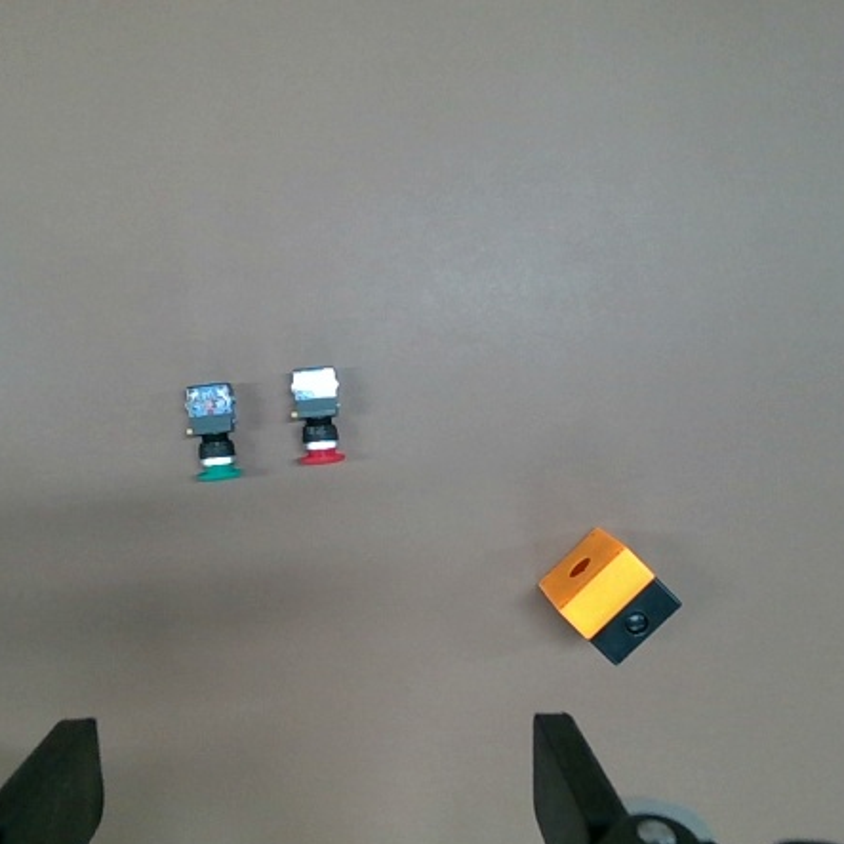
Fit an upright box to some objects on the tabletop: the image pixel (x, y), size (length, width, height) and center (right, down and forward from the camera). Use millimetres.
1. orange and black block: [602, 589]; [75, 72, 76]; [146, 136, 604] mm

